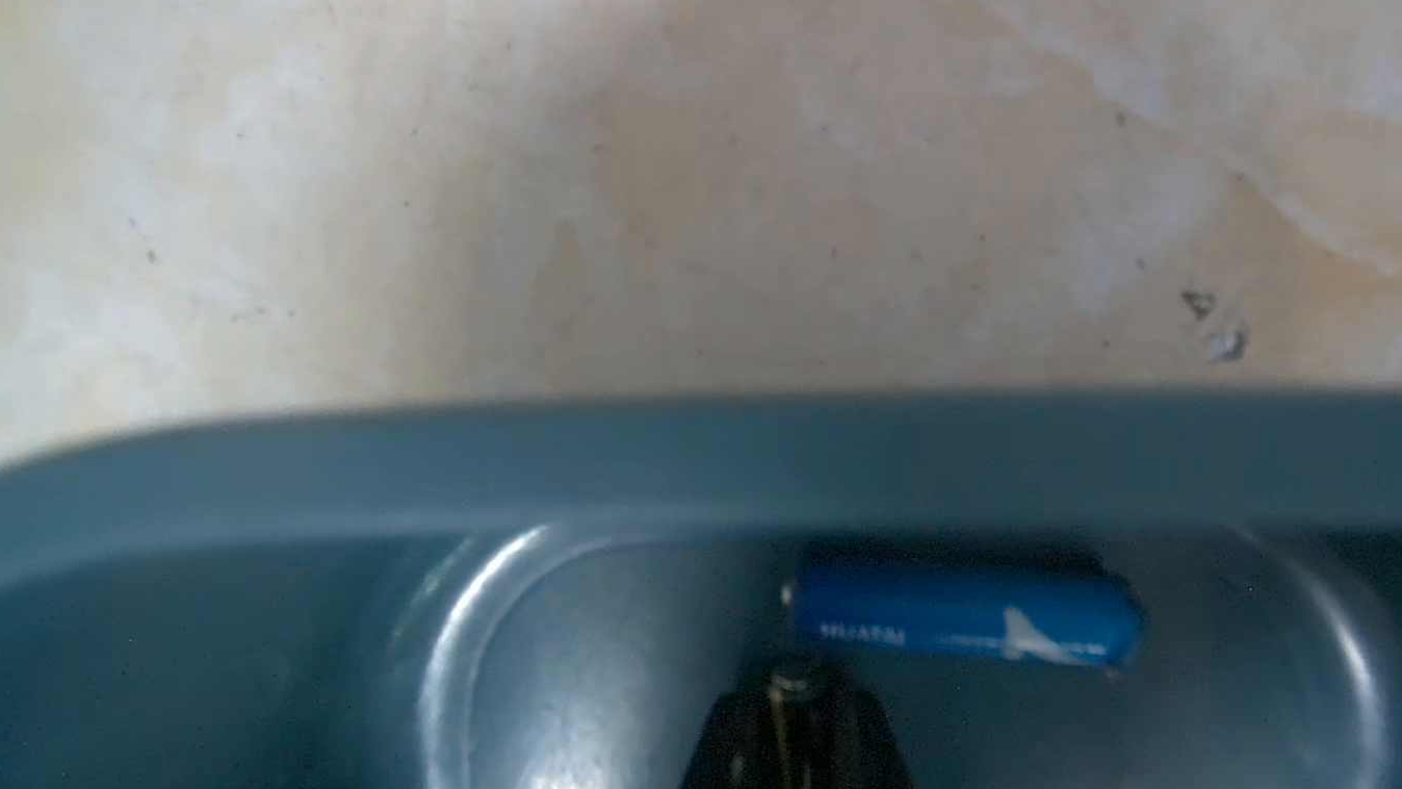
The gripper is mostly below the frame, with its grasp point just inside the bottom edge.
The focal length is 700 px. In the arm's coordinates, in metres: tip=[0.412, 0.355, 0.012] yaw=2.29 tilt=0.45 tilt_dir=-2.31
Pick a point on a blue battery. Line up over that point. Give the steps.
Blue battery: at (961, 618)
Where the gripper would land: (799, 744)
Gap right in the picture ≈ 0.019 m
Gap up in the picture ≈ 0.020 m
Picture right, in the arm's axes = (cos(yaw), sin(yaw)) = (cos(2.29), sin(2.29)) = (-0.659, 0.752)
Picture up, in the arm's axes = (-sin(yaw), cos(yaw)) = (-0.752, -0.659)
Move = gap right × picture right + gap up × picture up = 0.019 × (-0.659, 0.752) + 0.020 × (-0.752, -0.659) = (-0.028, 0.001) m
New position = tip + move = (0.412, 0.355) + (-0.028, 0.001) = (0.384, 0.356) m
Distance to move = √((-0.028)² + 0.001²) = 0.028 m
Already lined up (within 0.02 m)? 0.028 ≥ 0.02, so no
